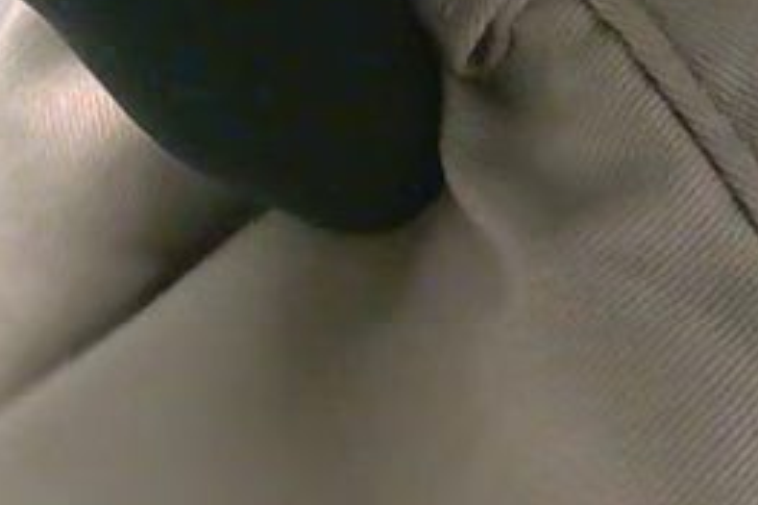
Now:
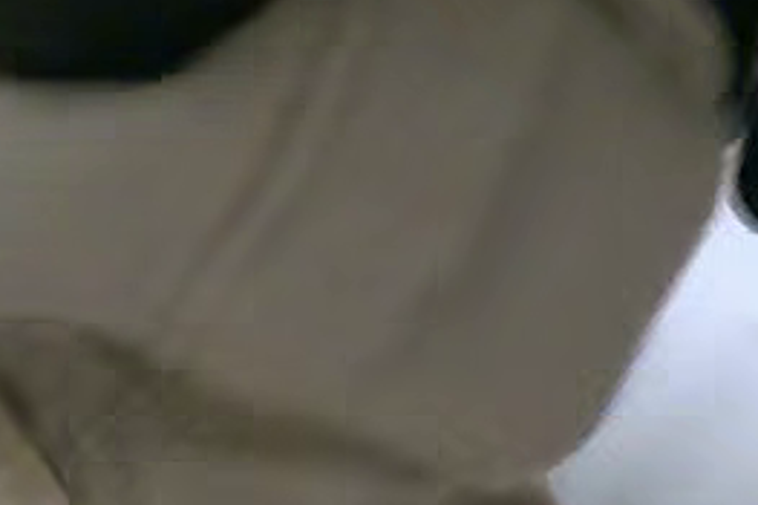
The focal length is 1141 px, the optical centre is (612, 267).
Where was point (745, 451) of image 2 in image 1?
out of view
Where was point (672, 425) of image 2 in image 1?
out of view
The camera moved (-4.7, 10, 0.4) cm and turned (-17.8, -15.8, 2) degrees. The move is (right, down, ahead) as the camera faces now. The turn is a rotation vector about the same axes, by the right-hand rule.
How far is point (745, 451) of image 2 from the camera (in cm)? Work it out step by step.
Same point in image 1: out of view, so can't triangulate
Estimated depth ≈ 28.3 cm
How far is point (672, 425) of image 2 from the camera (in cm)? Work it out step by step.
Same point in image 1: out of view, so can't triangulate
Estimated depth ≈ 28.4 cm
